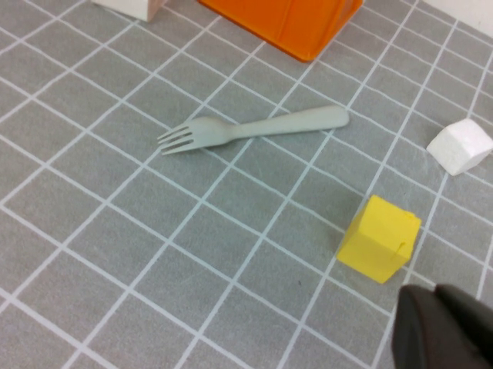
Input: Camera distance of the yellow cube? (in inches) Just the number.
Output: 11.2
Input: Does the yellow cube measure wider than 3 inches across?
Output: No.
